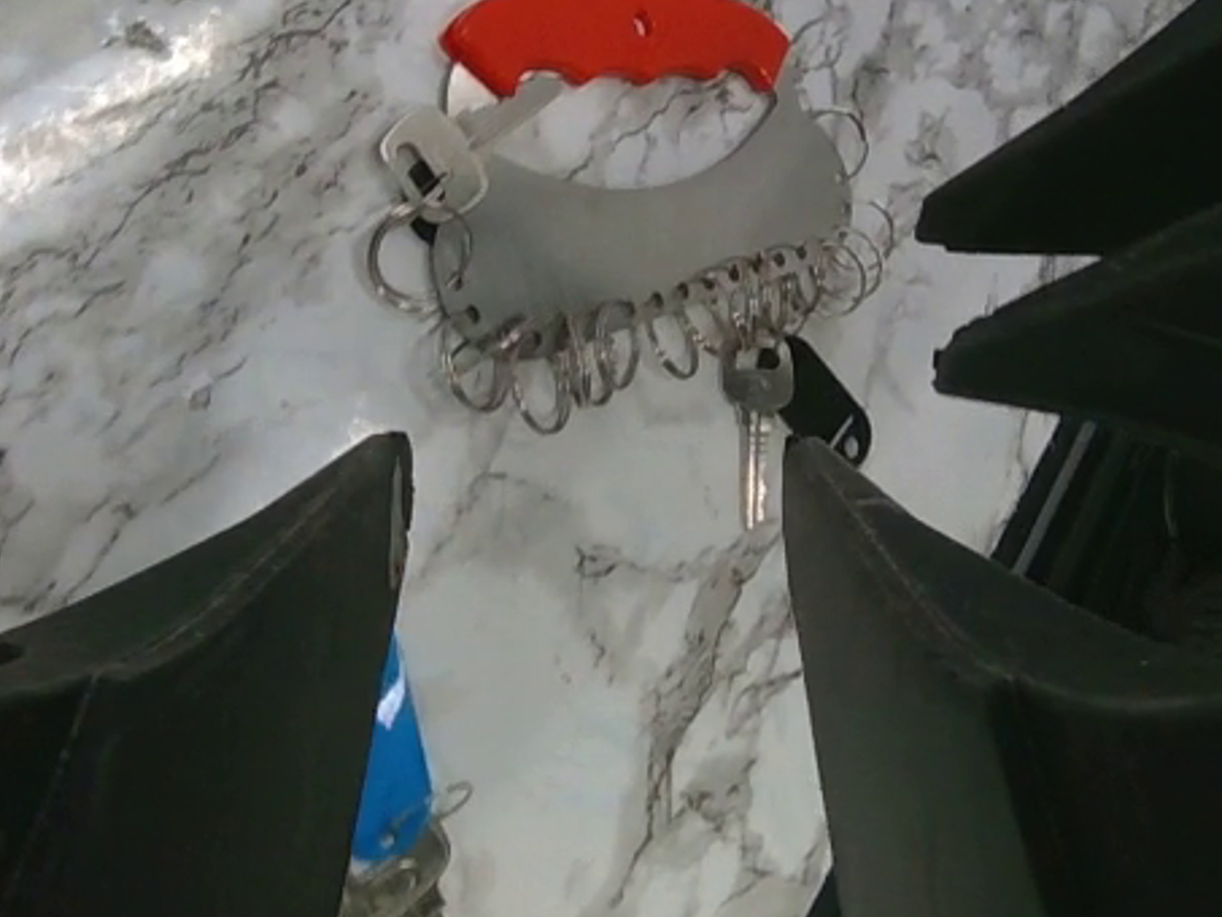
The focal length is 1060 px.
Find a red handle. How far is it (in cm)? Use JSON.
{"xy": [592, 25], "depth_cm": 26.8}
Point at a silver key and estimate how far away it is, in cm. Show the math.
Position in the image: (759, 368)
Opposite edges: (756, 343), (756, 527)
Apparent size = 527 − 343 = 184 px
Physical size ≈ 5.1 cm
Depth = focal length × physical size / apparent size = 1060 × 5.1 / 184 = 29.4 cm
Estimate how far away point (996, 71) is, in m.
0.410
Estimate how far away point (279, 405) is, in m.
0.211
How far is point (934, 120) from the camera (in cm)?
37.7
